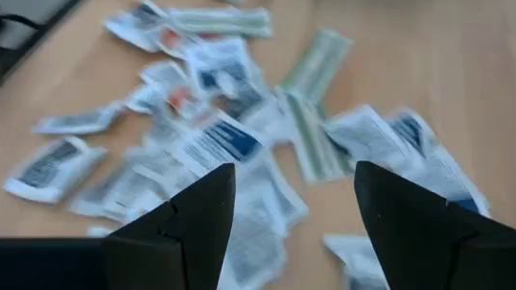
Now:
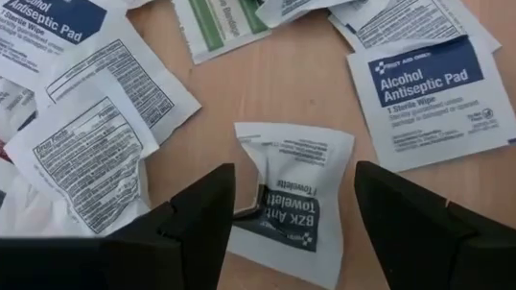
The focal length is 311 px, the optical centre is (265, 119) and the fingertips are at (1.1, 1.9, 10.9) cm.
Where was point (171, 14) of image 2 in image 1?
[292, 153]
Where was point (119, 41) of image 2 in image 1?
[267, 165]
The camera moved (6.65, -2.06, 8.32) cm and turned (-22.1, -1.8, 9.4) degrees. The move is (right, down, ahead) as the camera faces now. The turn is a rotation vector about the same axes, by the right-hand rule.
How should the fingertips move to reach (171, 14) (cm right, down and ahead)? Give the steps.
In image 1: (292, 153)
Lens distortion: small
With the camera's turn undone = (292, 153) rotated by (22.1, 1.8, -9.4) degrees = (298, 25)
Parallax in x = 298 - 171 = 127 px
Pixels from centre = 298 - 265 = 33 px
Depth = (focal length × move right - pixels from centre × move ahead) / parallax = (311 × 6.65 - 33 × 8.32) / 127 = (2068.15 - 274.56) / 127 = 1793.59 / 127 = 14.1 cm
Right of the camera = (x - centre x) × depth / focal length = (171 - 265) × 14.1 / 311 = -4.3 cm
Down from the camera = (y - centre y) × depth / focal length = (14 - 119) × 14.1 / 311 = -4.8 cm
From the fingertips = (right, down, depth) - fingertips = (-4.3, -4.8, 14.1) - (1.1, 1.9, 10.9) = (-5.4, -6.7, 3.2) cm
Would the fingertips close on that exact spot? no
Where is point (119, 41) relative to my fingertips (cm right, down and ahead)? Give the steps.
In image 1: (267, 165)
Lens distortion: small
With the camera's turn undone = (267, 165) rotated by (22.1, 1.8, -9.4) degrees = (275, 42)
Parallax in x = 275 - 119 = 156 px
Pixels from centre = 275 - 265 = 10 px
Depth = (focal length × move right - pixels from centre × move ahead) / parallax = (311 × 6.65 - 10 × 8.32) / 156 = (2068.15 - 83.2) / 156 = 1984.95 / 156 = 12.7 cm
Right of the camera = (x - centre x) × depth / focal length = (119 - 265) × 12.7 / 311 = -6.0 cm
Down from the camera = (y - centre y) × depth / focal length = (41 - 119) × 12.7 / 311 = -3.2 cm
From the fingertips = (right, down, depth) - fingertips = (-6.0, -3.2, 12.7) - (1.1, 1.9, 10.9) = (-7.1, -5.1, 1.8) cm
Would the fingertips close on that exact spot? no
